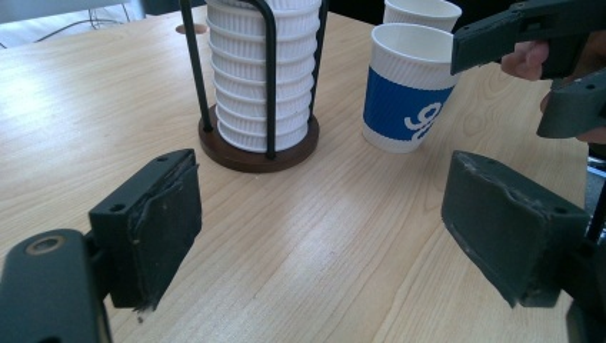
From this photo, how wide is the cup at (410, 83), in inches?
2.5 in
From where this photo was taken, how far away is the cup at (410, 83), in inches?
9.2 in
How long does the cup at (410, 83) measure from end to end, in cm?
11.2 cm
